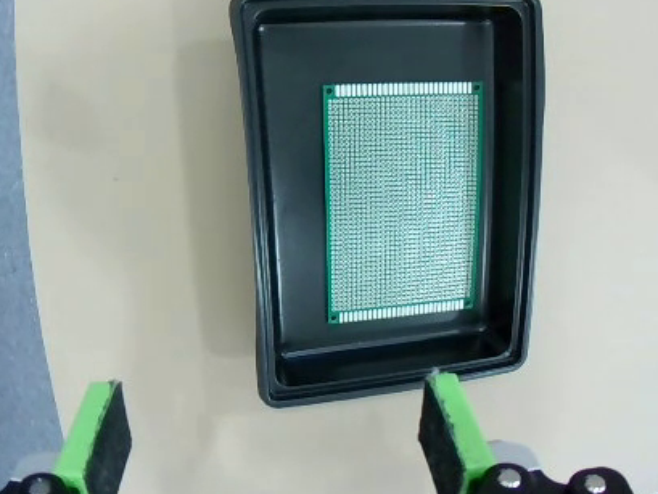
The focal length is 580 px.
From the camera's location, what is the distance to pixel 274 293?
271 millimetres

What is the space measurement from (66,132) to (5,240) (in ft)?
3.291

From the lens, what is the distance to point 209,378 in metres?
0.298

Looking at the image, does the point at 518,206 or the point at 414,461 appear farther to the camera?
the point at 414,461

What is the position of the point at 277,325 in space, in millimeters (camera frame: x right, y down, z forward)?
(-25, 39, 281)

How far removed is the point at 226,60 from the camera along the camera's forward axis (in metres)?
0.248

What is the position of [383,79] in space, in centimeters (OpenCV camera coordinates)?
(2.6, -7.8, 26.4)

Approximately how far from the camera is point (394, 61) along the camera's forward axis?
0.859ft

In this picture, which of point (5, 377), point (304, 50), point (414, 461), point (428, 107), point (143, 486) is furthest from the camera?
point (5, 377)

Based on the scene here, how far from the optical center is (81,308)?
0.272 m

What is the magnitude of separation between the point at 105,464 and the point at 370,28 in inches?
8.34

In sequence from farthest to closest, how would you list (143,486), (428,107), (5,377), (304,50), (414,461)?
(5,377) → (414,461) → (143,486) → (428,107) → (304,50)

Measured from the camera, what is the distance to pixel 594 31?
27.7cm

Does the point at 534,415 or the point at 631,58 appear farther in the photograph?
the point at 534,415

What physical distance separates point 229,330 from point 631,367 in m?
0.270

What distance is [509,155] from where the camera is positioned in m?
0.272

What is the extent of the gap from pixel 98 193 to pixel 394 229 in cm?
14.5

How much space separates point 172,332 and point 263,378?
2.15 inches

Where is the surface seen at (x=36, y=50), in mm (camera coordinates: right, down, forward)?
(-131, -88, 229)

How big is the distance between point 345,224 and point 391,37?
0.092 meters

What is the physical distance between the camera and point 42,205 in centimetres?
25.2

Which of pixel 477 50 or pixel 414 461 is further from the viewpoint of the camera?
pixel 414 461

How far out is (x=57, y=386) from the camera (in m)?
0.284
